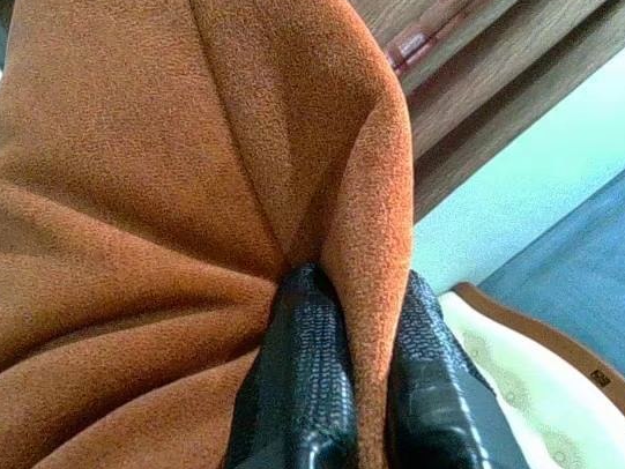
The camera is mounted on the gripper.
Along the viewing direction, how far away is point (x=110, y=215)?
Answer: 10.5 centimeters
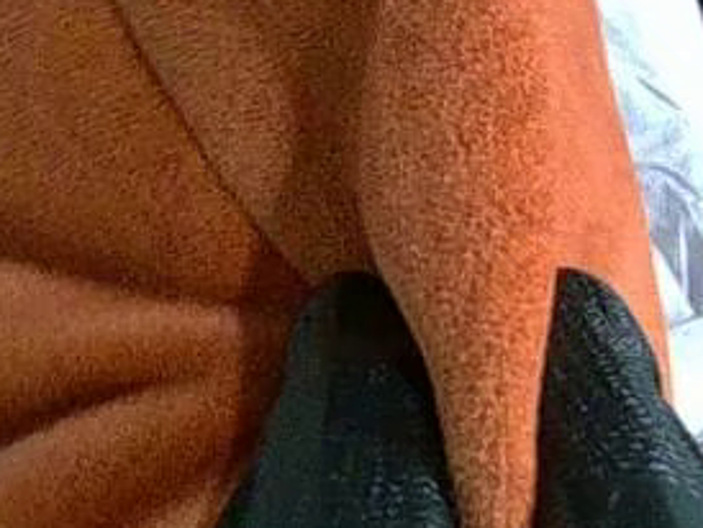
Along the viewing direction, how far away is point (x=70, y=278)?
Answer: 10.9 centimeters
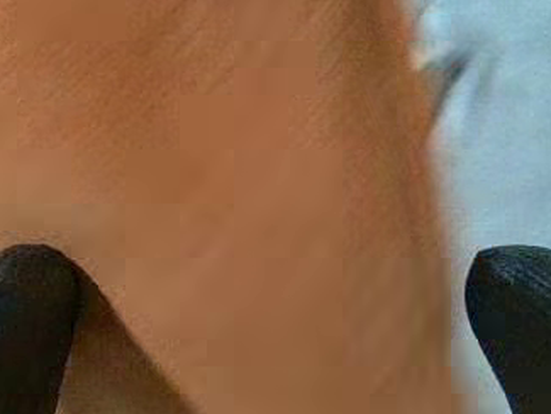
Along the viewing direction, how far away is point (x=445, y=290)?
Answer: 10.5 centimeters
